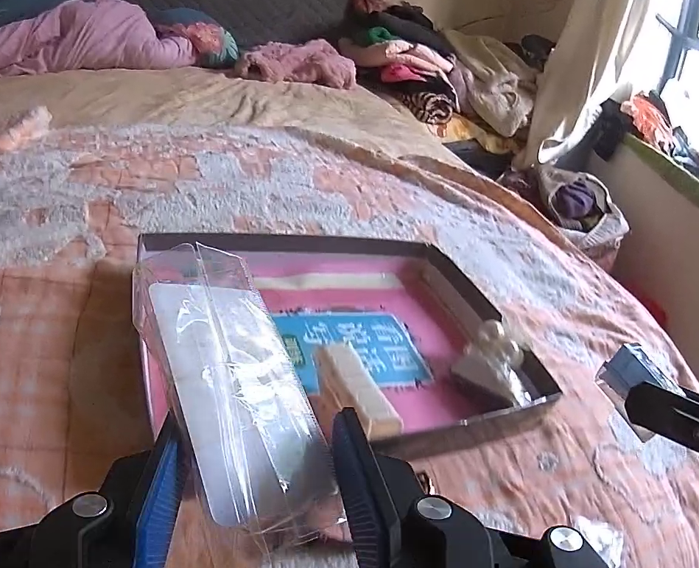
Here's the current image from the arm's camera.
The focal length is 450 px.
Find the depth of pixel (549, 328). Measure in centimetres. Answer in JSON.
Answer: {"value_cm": 48.0}
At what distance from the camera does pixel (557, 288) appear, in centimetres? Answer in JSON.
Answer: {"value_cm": 58.2}
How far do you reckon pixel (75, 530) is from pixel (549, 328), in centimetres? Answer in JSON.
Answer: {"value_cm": 50.3}
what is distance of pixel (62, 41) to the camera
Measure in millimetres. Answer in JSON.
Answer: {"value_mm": 1046}
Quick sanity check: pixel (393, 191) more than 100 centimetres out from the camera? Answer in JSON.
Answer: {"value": false}
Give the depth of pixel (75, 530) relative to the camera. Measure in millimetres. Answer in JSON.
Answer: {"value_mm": 59}
